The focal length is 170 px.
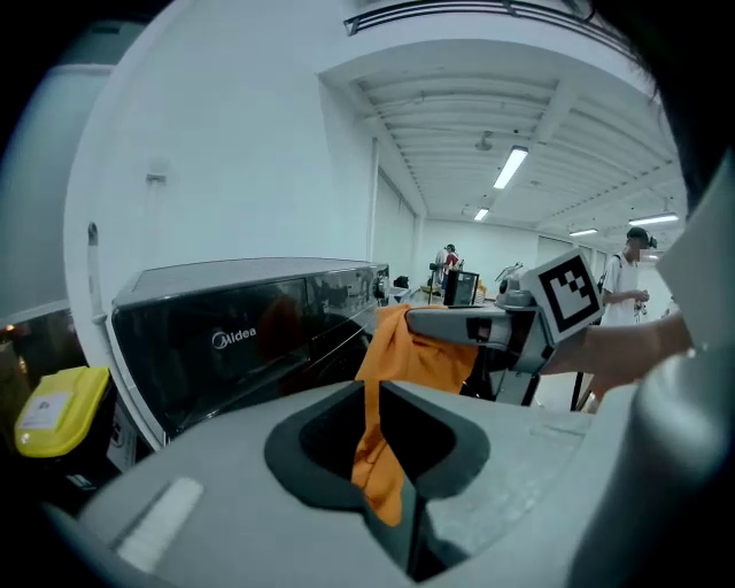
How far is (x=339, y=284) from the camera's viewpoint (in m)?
0.292

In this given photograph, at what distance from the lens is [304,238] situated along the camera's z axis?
3.693 ft

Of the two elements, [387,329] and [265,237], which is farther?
[265,237]

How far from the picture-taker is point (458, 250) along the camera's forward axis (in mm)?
5005

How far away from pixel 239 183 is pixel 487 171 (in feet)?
11.392

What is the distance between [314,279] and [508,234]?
632.1 cm

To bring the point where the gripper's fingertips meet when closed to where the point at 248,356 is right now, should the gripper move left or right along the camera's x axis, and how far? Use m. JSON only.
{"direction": "left", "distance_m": 0.139}

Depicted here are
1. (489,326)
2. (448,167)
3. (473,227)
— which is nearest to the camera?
(489,326)

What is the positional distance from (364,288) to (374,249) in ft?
7.455

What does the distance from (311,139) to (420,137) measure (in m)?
1.726

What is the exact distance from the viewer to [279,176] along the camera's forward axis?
0.830 m

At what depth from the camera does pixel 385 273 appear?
50.1cm

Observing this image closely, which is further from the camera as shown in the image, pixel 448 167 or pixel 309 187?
pixel 448 167

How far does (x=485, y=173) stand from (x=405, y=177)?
1.448 metres

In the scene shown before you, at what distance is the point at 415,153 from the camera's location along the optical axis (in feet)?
7.229

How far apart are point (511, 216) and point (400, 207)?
3.467 m

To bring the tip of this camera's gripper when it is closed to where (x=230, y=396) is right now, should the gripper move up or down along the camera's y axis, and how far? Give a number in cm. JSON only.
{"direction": "down", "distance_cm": 5.4}

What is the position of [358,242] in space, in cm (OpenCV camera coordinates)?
(-12.4, -58.1, 184.6)

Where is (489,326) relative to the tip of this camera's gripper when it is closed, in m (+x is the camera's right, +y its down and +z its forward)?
(0.099, -0.026, 0.026)

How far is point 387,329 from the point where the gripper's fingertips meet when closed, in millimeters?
72

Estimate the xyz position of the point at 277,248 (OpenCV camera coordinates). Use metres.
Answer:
(-0.551, -0.280, 0.937)

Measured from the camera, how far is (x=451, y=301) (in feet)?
9.282

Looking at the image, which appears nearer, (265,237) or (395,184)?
(265,237)

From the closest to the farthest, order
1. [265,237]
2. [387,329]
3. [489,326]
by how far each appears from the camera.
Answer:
1. [489,326]
2. [387,329]
3. [265,237]

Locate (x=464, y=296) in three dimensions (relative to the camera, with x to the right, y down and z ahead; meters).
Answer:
(1.597, 0.018, 2.725)

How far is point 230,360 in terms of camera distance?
0.459 ft

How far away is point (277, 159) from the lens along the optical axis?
77.8 cm
